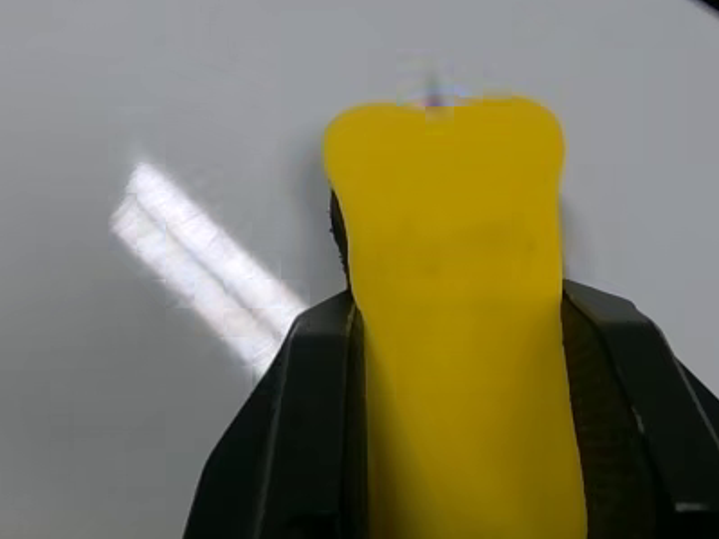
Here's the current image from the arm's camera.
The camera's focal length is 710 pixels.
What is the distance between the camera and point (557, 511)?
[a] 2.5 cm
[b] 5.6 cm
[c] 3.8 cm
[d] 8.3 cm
d
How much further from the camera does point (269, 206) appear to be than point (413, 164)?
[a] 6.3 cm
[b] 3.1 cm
b
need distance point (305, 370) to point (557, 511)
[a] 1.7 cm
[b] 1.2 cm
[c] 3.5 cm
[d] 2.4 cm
c
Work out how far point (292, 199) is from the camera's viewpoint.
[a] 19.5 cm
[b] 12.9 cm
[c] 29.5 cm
b
